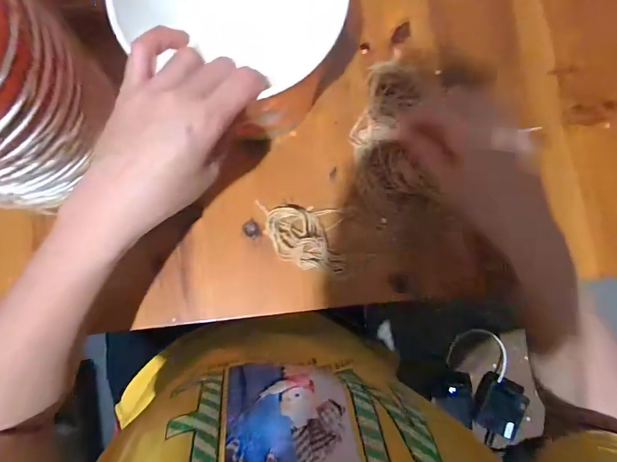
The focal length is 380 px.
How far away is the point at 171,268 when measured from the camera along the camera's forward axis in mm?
386

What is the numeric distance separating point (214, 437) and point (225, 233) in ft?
0.640

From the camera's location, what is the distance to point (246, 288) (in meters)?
0.380

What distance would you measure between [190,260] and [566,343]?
34.4 centimetres

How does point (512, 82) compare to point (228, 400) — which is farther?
point (512, 82)

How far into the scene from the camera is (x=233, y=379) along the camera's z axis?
0.962 feet

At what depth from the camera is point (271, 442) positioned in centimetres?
24.8

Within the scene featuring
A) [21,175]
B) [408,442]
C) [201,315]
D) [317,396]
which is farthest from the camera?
[201,315]

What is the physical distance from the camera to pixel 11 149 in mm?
281

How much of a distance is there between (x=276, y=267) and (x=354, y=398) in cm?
15.2

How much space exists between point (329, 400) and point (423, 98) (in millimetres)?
297

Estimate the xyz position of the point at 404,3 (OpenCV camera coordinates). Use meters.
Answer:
(0.104, -0.249, 0.416)

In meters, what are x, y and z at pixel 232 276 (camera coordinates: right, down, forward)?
(-0.076, 0.046, 0.380)

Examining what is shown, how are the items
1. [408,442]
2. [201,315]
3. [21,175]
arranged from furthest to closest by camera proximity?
1. [201,315]
2. [21,175]
3. [408,442]

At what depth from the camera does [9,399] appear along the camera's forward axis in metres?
0.254

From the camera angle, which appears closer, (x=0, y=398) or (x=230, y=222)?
(x=0, y=398)

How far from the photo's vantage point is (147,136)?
0.771 feet

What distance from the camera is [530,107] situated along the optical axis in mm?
405

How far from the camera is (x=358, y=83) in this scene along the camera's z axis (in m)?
0.408

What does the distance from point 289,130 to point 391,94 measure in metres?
0.109

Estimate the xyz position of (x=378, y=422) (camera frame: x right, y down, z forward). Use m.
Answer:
(0.047, 0.128, 0.256)

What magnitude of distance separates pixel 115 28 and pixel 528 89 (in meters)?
0.396
